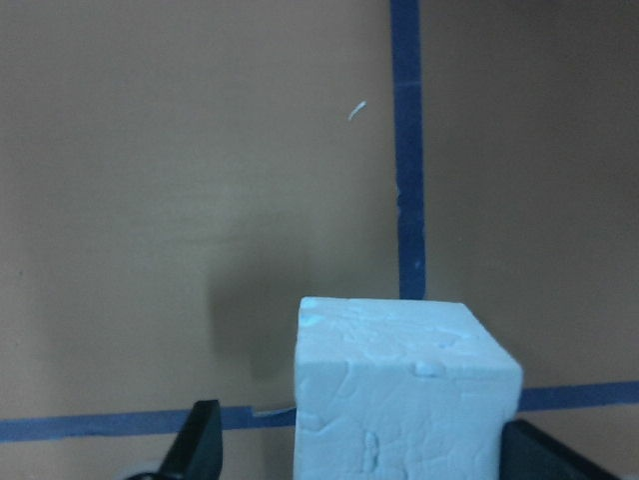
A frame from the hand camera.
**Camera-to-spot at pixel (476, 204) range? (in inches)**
6.7

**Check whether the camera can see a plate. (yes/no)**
no

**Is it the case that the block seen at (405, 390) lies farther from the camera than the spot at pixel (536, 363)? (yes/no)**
no

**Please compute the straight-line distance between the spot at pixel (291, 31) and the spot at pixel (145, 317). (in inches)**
4.6

